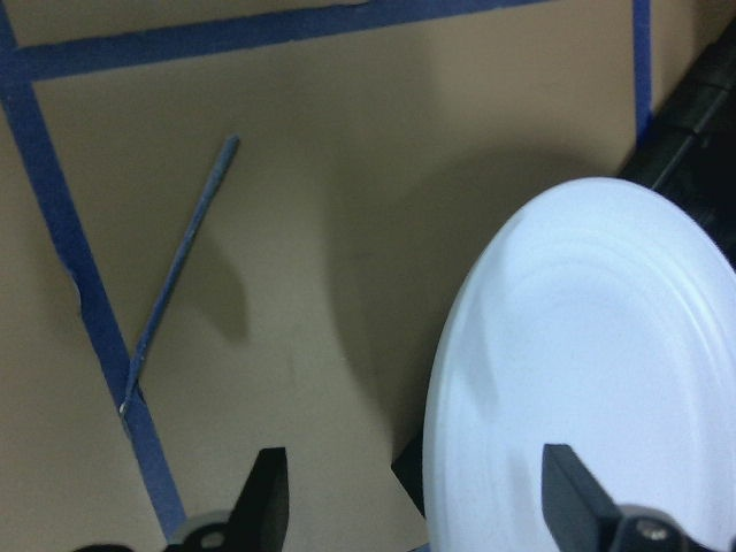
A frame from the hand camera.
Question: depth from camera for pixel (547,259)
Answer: 0.201 meters

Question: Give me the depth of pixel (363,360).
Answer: 0.225 meters

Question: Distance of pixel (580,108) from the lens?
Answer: 0.232 meters

